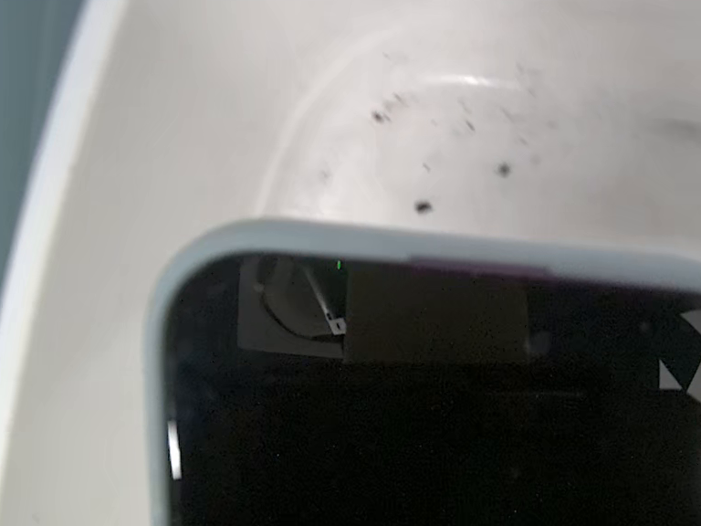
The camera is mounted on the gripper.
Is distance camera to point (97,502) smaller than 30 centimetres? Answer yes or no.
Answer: yes
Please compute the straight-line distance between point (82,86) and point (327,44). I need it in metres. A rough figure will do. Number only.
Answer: 0.07
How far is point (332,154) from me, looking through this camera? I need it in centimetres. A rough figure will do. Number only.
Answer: 19
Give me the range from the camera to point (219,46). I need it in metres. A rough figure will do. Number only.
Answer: 0.15
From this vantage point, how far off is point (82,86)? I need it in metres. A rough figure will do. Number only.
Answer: 0.13
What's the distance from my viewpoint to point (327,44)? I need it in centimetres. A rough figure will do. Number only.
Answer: 17
